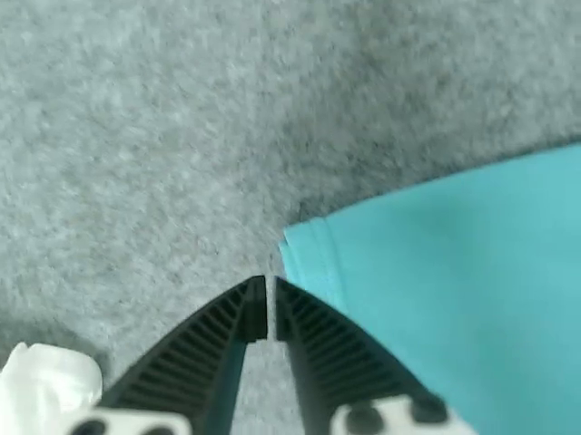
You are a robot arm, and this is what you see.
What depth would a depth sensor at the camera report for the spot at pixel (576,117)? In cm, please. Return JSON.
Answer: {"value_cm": 17.5}
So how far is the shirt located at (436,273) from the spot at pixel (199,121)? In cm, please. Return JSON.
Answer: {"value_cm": 12.9}
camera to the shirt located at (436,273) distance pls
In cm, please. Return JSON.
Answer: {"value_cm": 18.0}
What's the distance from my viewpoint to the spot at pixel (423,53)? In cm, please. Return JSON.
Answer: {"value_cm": 18.1}
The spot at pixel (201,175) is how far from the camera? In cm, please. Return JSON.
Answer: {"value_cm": 19.5}
